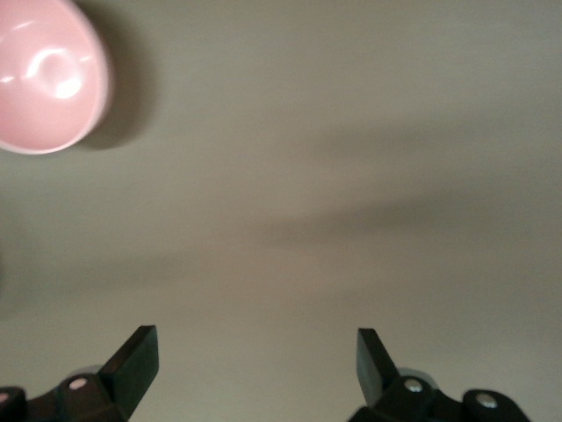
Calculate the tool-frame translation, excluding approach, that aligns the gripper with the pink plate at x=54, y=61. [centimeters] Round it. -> 21 centimeters left / 18 centimeters up.
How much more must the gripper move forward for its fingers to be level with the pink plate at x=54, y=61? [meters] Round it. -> Approximately 0.18 meters.
